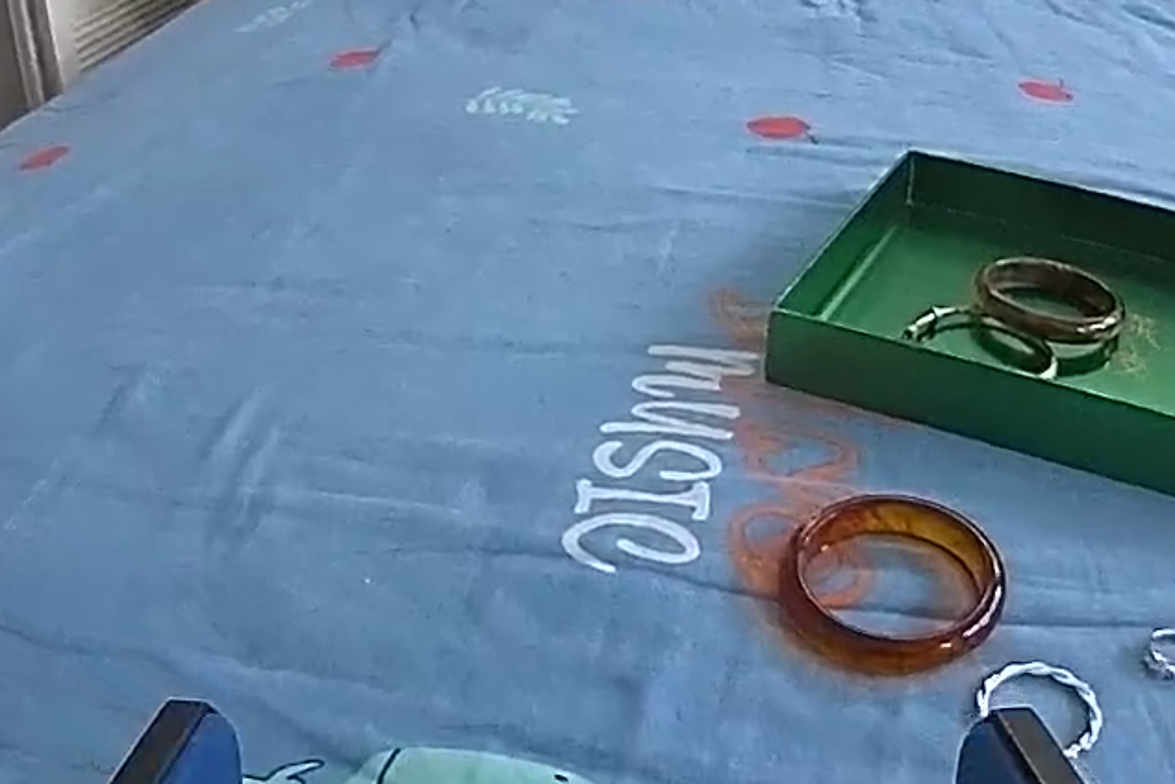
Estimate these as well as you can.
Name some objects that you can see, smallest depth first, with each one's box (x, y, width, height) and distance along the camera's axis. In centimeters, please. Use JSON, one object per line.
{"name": "amber bangle", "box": [778, 495, 228, 180], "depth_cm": 38.8}
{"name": "amber bangle", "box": [973, 256, 150, 89], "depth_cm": 53.4}

